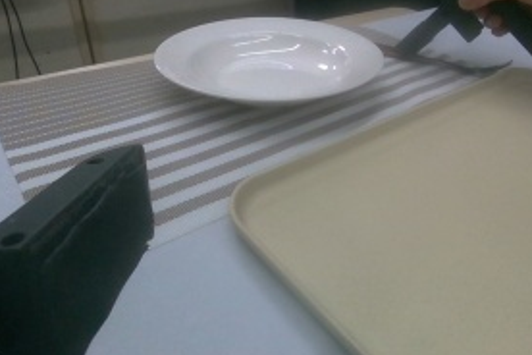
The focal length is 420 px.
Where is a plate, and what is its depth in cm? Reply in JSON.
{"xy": [268, 58], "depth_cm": 45.3}
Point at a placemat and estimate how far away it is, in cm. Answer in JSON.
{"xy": [89, 120], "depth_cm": 34.3}
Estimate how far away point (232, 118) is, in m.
0.36
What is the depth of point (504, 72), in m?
0.43
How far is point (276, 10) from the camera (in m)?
1.90
